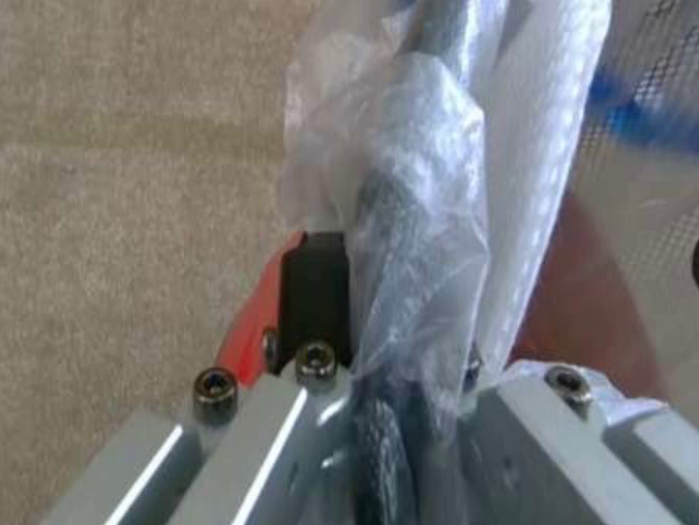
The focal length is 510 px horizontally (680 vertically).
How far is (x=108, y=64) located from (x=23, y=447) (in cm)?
32.7

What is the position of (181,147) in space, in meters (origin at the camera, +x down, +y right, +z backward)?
(-0.094, -0.184, -0.535)

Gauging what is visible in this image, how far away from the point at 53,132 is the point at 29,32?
114mm

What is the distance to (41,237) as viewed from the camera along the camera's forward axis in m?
0.442

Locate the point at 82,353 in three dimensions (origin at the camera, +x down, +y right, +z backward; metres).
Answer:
(0.059, -0.229, -0.416)

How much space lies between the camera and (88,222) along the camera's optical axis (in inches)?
18.27

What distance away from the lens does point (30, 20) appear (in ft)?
1.753

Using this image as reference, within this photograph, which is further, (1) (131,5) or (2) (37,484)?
(1) (131,5)

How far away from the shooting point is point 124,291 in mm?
450

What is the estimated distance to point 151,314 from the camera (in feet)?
1.476

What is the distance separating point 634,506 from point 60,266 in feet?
1.555

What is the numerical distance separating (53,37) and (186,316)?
0.300 meters

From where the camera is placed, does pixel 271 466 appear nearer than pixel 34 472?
Yes

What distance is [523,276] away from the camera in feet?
0.420

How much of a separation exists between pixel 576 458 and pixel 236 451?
0.052 m

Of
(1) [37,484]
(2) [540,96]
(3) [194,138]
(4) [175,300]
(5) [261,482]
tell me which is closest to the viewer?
(5) [261,482]

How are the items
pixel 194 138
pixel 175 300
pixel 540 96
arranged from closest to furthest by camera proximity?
pixel 540 96 → pixel 175 300 → pixel 194 138

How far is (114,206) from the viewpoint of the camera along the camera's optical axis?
48.0 cm

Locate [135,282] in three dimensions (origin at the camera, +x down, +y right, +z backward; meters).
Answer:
(0.014, -0.200, -0.457)

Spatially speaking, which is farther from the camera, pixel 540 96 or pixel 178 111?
pixel 178 111

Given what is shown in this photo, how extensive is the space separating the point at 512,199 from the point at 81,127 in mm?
499

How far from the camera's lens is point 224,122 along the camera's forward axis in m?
0.568

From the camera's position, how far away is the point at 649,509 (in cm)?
7.2
